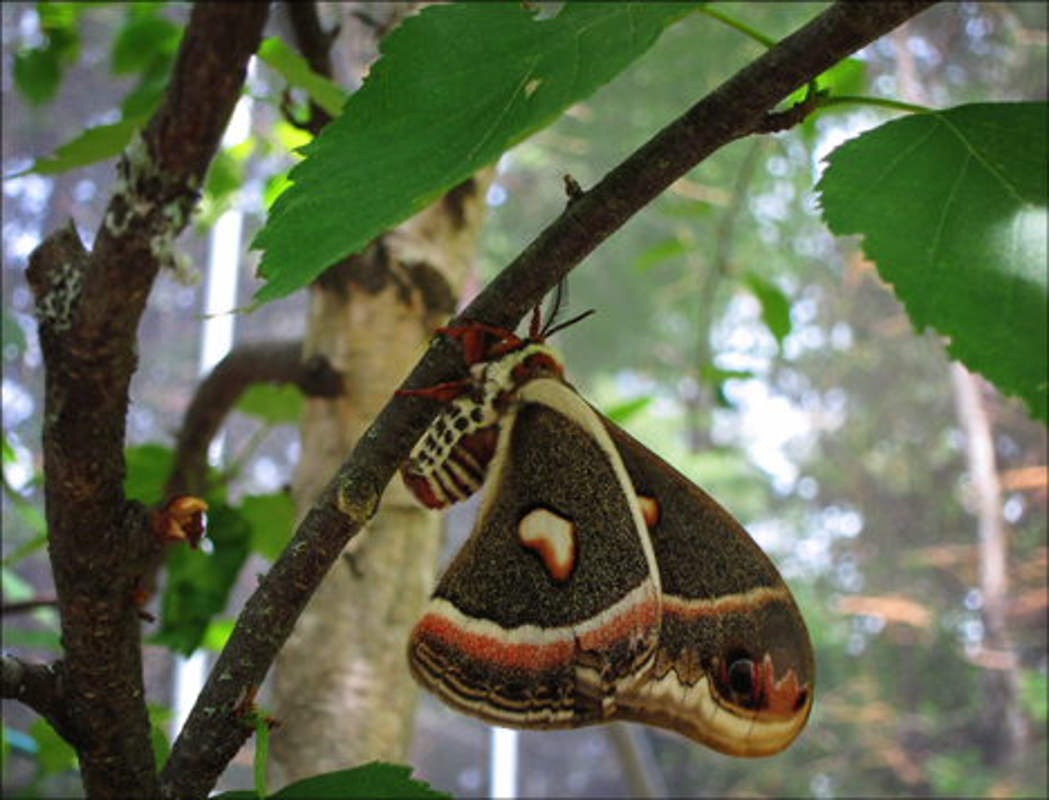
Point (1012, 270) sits 16.6 centimetres from the camera.
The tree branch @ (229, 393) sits 30.9 centimetres from the camera.
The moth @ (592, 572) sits 20.4 centimetres from the camera.
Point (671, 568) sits 21.1 centimetres from the camera.
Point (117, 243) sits 14.1 centimetres from the camera.
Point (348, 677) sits 26.6 centimetres from the camera.
